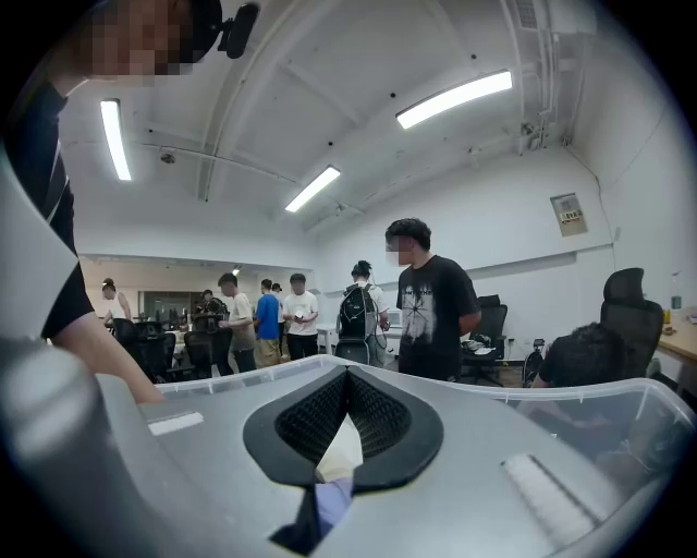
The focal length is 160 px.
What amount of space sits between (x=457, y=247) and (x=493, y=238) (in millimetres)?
534

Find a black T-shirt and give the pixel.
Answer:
(432, 305)

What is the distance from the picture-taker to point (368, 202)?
3.09 m

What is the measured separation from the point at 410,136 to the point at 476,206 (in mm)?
1372

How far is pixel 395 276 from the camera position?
2.93 meters

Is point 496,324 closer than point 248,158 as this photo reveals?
Yes

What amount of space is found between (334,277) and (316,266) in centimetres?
72.8

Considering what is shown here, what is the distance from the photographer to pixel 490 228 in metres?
1.81

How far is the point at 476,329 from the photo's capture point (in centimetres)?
179.8

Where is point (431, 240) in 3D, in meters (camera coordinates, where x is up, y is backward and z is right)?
(0.687, -2.441, 1.335)

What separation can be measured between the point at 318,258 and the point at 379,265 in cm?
197.1

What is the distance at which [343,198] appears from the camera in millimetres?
3190

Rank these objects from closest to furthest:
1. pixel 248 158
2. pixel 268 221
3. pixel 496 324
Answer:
pixel 496 324 < pixel 248 158 < pixel 268 221

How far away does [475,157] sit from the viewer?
5.215ft

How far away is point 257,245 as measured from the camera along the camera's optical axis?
10.698ft

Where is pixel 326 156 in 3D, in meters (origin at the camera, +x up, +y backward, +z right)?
(1.935, -2.144, -0.343)

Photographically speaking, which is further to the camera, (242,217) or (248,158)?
(242,217)

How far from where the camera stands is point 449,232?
7.345ft
